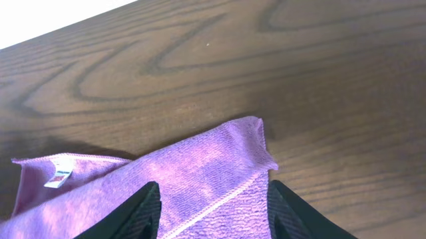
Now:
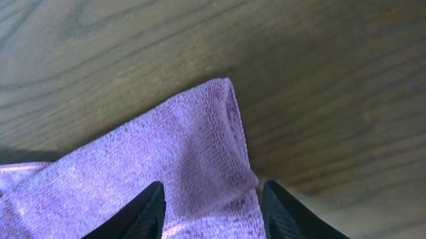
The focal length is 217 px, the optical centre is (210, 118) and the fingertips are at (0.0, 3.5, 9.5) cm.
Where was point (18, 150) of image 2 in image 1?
[92, 146]
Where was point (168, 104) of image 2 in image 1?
[223, 124]
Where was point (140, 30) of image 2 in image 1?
[203, 80]
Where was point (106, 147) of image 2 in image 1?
[179, 149]
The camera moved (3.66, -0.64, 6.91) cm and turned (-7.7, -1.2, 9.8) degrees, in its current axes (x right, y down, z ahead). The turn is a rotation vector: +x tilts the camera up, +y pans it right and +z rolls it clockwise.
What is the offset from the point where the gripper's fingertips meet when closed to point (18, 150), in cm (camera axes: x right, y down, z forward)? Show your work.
Match in image 1: (92, 146)
Lens distortion: small
With the camera's turn undone = (92, 146) rotated by (7.7, 1.2, -9.8) degrees = (103, 135)
Parallax in x = 103 − 18 = 85 px
Pixels from centre = 103 − 210 = -107 px
Depth = (focal length × move right − pixels from centre × move ahead) / parallax = (217 × 3.66 − (-107) × 6.91) / 85 = (794.22 − (-739.37)) / 85 = 1533.59 / 85 = 18.0 cm
Right of the camera ≈ -16.2 cm
Down from the camera ≈ 2.7 cm
Offset = (right, down, depth) − fingertips = (-16.2, 2.7, 18.0) − (0.0, 3.5, 9.5) = (-16.2, -0.8, 8.5) cm
Between the fingers? no
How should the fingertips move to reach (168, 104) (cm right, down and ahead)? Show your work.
Match in image 1: (223, 124)
Lens distortion: small
With the camera's turn undone = (223, 124) rotated by (7.7, 1.2, -9.8) degrees = (226, 92)
Parallax in x = 226 − 168 = 58 px
Pixels from centre = 226 − 210 = 16 px
Depth = (focal length × move right − pixels from centre × move ahead) / parallax = (217 × 3.66 − 16 × 6.91) / 58 = (794.22 − 110.56) / 58 = 683.66 / 58 = 11.8 cm
Right of the camera = (x − centre x) × depth / focal length = (168 − 210) × 11.8 / 217 = -2.3 cm
Down from the camera = (y − centre y) × depth / focal length = (104 − 118) × 11.8 / 217 = -0.8 cm
Offset = (right, down, depth) − fingertips = (-2.3, -0.8, 11.8) − (0.0, 3.5, 9.5) = (-2.3, -4.3, 2.3) cm
Between the fingers? no
